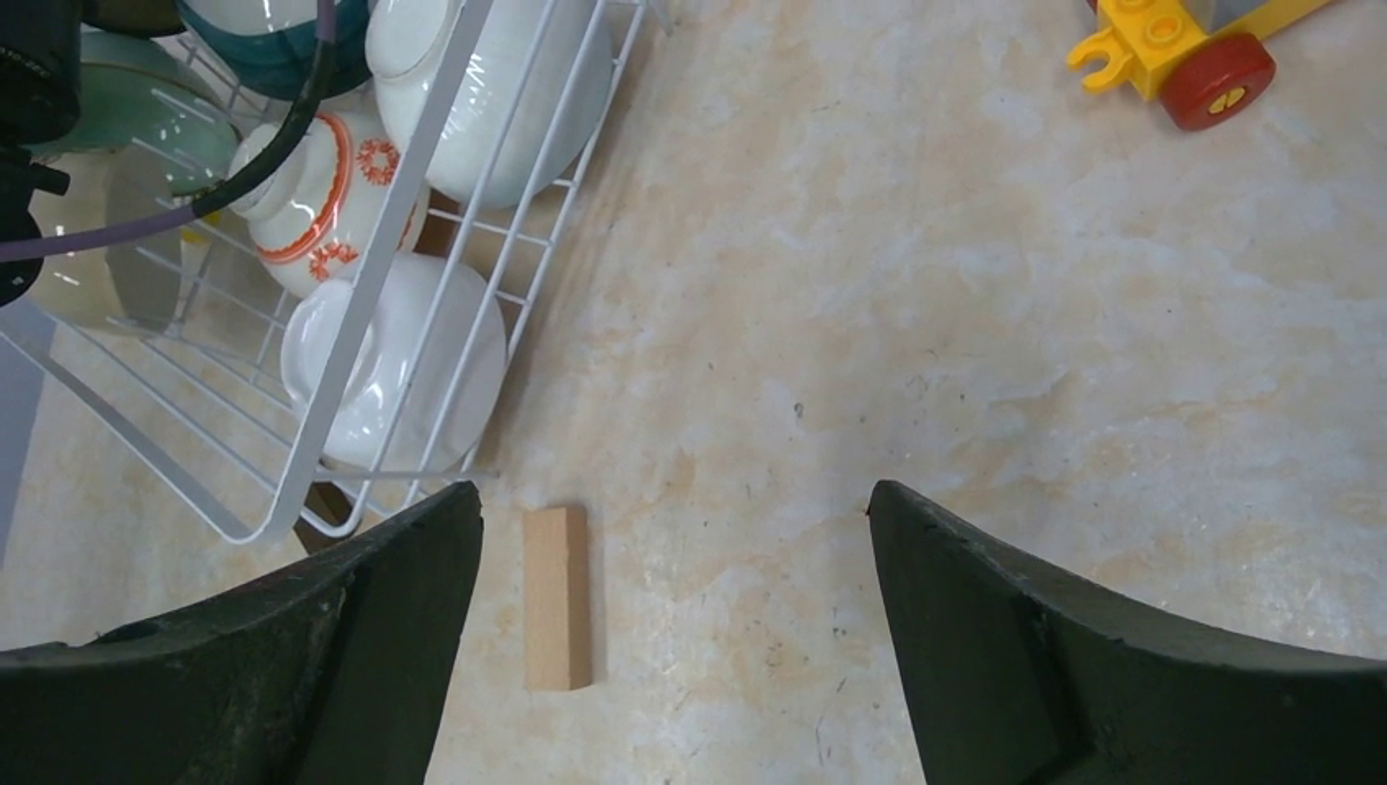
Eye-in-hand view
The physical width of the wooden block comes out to 0.029 m.
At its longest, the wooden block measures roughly 0.075 m.
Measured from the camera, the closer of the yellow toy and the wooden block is the yellow toy.
